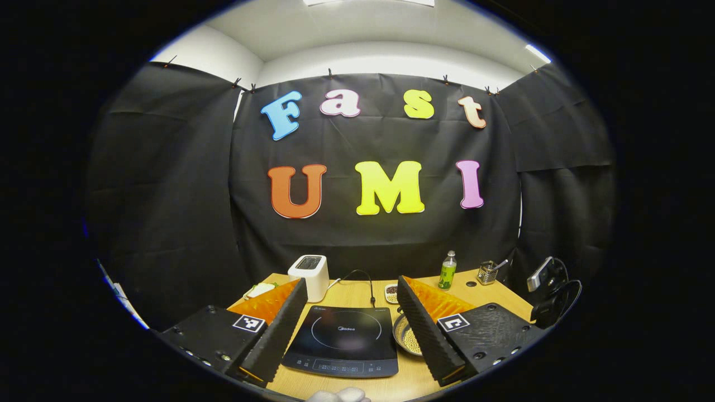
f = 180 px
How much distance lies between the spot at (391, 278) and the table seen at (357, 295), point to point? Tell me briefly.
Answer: My estimate is 27.1 cm.
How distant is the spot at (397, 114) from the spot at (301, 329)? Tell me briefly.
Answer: Estimated: 108.8 cm.
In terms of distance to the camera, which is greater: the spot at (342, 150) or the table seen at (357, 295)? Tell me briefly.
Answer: The farther one is the spot at (342, 150).
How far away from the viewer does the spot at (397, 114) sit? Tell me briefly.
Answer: That's 81.2 cm.
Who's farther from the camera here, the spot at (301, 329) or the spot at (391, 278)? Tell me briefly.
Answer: I think the spot at (391, 278).
